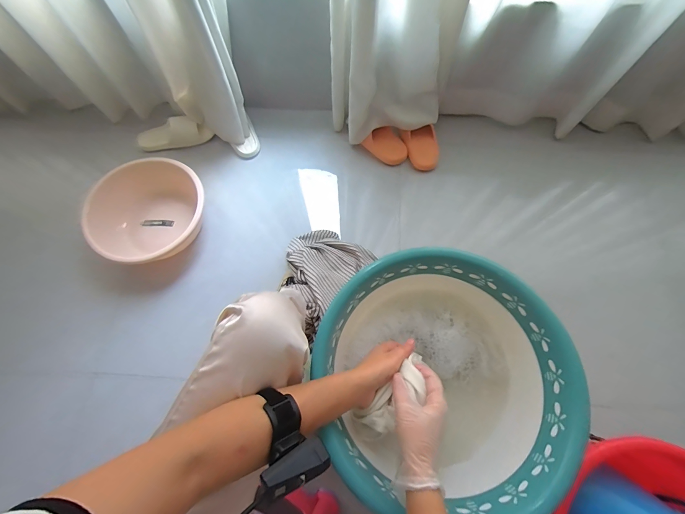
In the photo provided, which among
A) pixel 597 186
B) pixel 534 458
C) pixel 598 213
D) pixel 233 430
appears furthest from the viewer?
pixel 598 213

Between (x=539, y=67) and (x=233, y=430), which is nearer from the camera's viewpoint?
(x=233, y=430)

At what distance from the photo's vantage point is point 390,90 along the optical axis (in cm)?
85.5

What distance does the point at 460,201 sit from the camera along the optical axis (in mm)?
1568

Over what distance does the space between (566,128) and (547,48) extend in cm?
26.6

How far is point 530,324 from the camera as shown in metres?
0.456

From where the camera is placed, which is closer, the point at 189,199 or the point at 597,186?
the point at 189,199

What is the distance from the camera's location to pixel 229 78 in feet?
2.775

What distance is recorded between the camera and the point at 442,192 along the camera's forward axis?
152.4 cm

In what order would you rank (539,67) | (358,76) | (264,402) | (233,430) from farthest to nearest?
1. (539,67)
2. (358,76)
3. (264,402)
4. (233,430)

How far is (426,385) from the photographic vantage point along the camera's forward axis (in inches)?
15.71

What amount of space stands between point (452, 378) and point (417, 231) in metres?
1.265

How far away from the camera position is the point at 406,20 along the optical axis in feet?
2.434

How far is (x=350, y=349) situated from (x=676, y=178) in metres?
1.502

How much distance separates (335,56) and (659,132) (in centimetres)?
110.7

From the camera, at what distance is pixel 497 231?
170.7 cm

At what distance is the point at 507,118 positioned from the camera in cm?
106.6

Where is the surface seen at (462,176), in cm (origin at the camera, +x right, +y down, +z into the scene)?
(58.1, -39.0, 143.0)

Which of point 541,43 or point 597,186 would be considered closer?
point 541,43

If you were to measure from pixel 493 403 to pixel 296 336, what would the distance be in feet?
1.192

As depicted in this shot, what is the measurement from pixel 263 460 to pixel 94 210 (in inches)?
35.81

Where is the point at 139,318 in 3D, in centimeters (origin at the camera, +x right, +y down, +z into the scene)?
(-69.9, 21.1, 101.4)

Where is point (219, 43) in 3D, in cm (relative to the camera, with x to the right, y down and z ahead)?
(-32.1, -55.8, 77.3)
